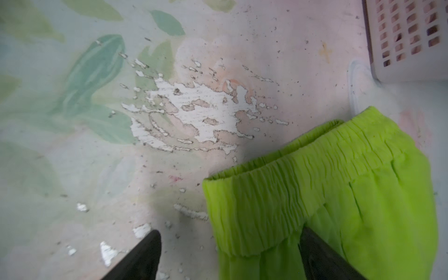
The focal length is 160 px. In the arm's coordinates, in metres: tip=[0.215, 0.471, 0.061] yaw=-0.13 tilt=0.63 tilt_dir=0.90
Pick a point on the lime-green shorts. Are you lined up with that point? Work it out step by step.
Lime-green shorts: at (327, 189)
Where the gripper would land, going straight down: (213, 219)
Gap right in the image ≈ 0.102 m
Gap up in the image ≈ 0.016 m
Image right, in the arm's axes = (cos(yaw), sin(yaw)) = (cos(-0.13), sin(-0.13)) = (0.992, -0.130)
Image up, in the arm's axes = (-sin(yaw), cos(yaw)) = (0.130, 0.992)
Move = gap right · image right + gap up · image up = 0.102 · (0.992, -0.130) + 0.016 · (0.130, 0.992) = (0.103, 0.003) m
Goal = tip + move = (0.215, 0.471) + (0.103, 0.003) = (0.318, 0.474) m
Distance to move = √(0.103² + 0.003²) = 0.103 m
Lined up (within 0.02 m)? 0.103 ≥ 0.02, so no
